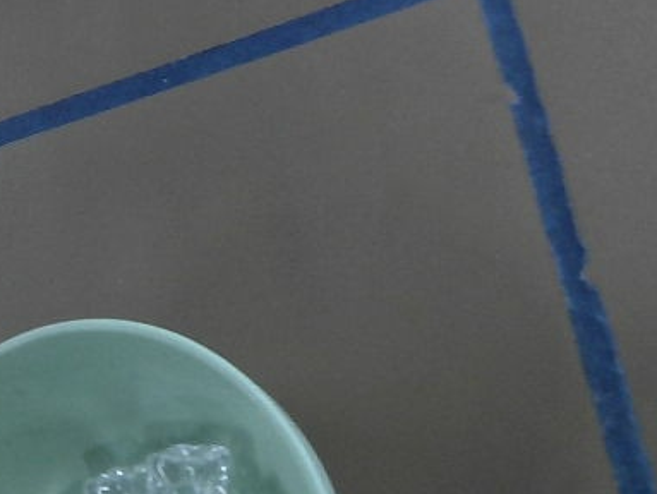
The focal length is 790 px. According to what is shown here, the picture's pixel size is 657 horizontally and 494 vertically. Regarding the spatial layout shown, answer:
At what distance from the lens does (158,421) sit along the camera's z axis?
241mm

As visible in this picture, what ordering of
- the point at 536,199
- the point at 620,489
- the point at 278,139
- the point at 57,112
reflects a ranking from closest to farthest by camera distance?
1. the point at 620,489
2. the point at 536,199
3. the point at 278,139
4. the point at 57,112

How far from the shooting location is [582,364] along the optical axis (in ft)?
0.73

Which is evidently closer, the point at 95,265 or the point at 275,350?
the point at 275,350

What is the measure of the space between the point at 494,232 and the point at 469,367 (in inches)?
1.62

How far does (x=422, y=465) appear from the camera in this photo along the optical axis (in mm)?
230

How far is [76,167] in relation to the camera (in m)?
0.28

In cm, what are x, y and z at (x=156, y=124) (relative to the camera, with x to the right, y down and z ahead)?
(-6.0, -4.3, 27.8)

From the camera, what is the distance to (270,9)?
274 mm

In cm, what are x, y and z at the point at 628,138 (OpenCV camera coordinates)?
(8.8, -3.2, 23.2)

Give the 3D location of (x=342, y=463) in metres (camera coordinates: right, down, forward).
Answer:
(0.004, 0.065, 0.237)

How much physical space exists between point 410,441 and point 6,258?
159 mm

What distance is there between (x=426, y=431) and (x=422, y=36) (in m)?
0.12

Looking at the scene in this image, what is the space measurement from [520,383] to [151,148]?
0.482ft

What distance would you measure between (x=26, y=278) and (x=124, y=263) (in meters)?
0.04

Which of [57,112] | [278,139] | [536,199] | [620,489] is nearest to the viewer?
[620,489]

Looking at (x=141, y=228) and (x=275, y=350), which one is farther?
(x=141, y=228)

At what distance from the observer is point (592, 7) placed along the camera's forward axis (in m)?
0.24

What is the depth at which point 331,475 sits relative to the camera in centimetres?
23.7

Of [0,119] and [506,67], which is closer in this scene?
[506,67]

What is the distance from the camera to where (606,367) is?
0.22 metres

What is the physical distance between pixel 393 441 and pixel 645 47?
13.9cm

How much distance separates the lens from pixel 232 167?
0.875ft
